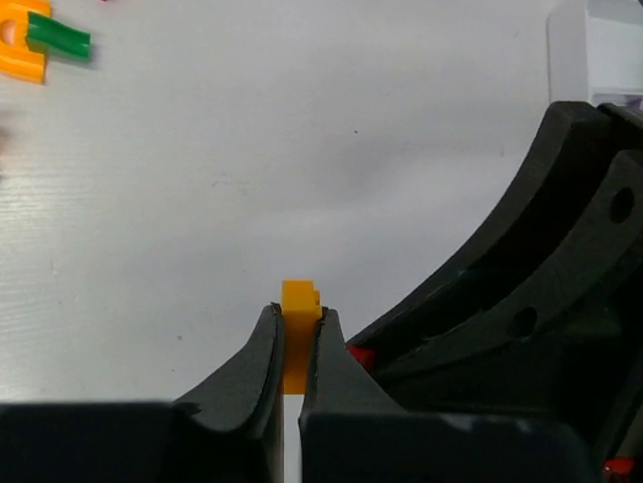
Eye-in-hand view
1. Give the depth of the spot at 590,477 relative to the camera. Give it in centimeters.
I'd estimate 3.2 cm.
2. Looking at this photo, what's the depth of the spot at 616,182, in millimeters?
Somewhere near 97 mm.
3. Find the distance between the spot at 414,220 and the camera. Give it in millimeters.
Close to 412 mm.
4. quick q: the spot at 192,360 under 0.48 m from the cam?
Yes
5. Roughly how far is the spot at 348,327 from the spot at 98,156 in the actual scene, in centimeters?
Around 21.9 cm.
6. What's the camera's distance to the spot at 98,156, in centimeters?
The spot at 98,156 sits about 30.8 cm away.
